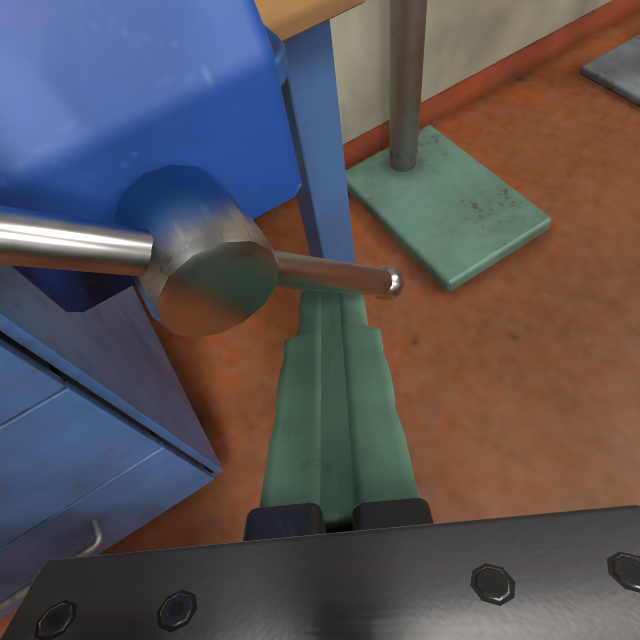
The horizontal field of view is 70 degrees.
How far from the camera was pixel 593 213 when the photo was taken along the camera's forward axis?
1229 mm

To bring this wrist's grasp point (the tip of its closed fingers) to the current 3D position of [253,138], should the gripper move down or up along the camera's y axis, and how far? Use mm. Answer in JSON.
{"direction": "up", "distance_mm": 38}

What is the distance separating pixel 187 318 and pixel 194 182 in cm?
3.0

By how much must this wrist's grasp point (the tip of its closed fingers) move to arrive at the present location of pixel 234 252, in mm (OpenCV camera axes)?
(-22, -7, -77)

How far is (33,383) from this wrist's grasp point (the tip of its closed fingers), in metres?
0.40

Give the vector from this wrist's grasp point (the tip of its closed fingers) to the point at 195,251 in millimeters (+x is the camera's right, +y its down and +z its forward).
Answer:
(-29, -7, -80)

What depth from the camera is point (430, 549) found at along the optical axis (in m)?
0.06

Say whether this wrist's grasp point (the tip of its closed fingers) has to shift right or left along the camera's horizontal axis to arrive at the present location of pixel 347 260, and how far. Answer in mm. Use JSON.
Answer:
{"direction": "right", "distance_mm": 31}

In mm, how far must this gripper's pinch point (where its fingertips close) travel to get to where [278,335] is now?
1005

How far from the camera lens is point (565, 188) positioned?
1.28 meters

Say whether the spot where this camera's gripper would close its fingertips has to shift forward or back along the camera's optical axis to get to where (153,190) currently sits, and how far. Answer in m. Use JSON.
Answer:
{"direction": "back", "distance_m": 0.071}

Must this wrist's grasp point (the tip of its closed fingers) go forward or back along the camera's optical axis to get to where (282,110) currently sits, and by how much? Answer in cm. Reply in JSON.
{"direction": "back", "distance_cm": 5.6}

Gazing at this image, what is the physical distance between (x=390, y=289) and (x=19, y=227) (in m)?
0.11

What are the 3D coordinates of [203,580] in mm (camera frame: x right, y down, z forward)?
(-15, 33, 58)

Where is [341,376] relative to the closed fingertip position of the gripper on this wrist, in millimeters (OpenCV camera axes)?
(0, 20, -57)

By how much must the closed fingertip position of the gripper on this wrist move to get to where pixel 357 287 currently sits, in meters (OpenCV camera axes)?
(0.007, -0.004, -0.026)

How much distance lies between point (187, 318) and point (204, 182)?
30mm

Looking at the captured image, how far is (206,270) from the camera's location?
3.58 inches

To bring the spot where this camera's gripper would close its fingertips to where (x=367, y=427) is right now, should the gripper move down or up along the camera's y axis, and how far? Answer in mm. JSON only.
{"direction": "down", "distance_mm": 28}

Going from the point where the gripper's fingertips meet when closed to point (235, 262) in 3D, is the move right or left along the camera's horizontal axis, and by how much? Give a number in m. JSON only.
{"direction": "left", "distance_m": 0.022}
